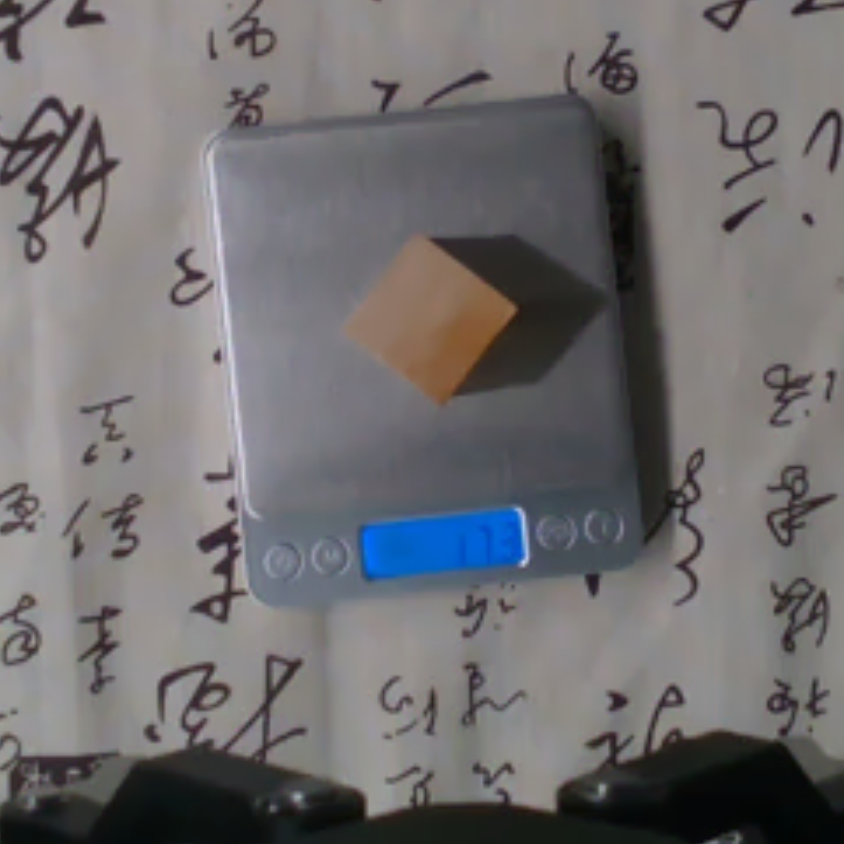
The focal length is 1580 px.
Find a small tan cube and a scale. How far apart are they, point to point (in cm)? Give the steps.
Small tan cube: at (429, 320), depth ≈ 37.7 cm
Scale: at (404, 495), depth ≈ 40.9 cm
Gap across the image ≈ 4.6 cm
Depth gap = 40.9 − 37.7 = 3.2 cm
Total distance = √(gap across the image² + depth gap²) = √(4.6² + 3.2²) = 5.6 cm
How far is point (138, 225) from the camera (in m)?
0.419
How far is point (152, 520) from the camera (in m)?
0.419
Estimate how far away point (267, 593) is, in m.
0.411
